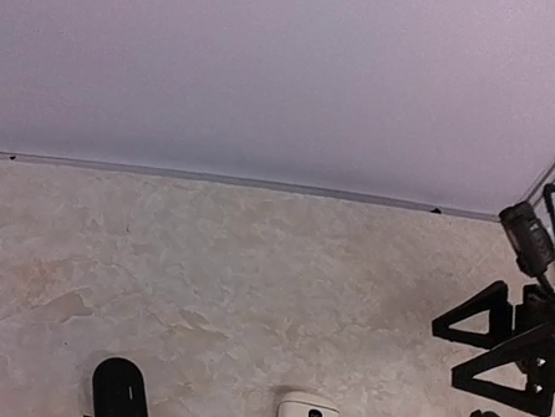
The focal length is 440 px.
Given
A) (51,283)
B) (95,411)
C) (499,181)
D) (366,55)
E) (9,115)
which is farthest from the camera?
(499,181)

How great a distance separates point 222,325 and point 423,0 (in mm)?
437

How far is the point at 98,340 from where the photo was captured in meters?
0.333

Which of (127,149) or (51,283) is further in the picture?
(127,149)

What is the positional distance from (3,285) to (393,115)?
1.713ft

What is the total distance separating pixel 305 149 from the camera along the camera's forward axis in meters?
0.602

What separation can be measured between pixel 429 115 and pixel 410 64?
0.101 m

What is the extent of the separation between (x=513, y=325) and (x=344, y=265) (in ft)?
0.779

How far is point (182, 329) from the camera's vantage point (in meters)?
0.373

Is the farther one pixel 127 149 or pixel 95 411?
pixel 127 149

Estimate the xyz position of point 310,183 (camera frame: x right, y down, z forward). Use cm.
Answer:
(4.8, -3.7, 64.5)

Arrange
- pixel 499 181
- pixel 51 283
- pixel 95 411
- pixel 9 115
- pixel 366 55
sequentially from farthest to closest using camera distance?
1. pixel 499 181
2. pixel 366 55
3. pixel 9 115
4. pixel 51 283
5. pixel 95 411

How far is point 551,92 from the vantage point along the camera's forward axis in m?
0.636

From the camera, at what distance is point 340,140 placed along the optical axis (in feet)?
1.982

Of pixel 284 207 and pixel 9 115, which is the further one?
pixel 284 207

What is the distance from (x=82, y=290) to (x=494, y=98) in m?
0.623

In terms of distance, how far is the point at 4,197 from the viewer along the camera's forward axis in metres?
0.399

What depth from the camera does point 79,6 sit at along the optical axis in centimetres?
38.7

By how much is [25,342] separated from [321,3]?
448 mm

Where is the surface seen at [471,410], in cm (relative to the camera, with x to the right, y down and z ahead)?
(21.4, 22.0, 41.7)

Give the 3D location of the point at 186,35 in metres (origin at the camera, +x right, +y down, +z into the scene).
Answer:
(-0.098, -0.188, 0.445)

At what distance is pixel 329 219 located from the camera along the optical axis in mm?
576

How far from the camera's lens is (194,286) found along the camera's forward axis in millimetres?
414
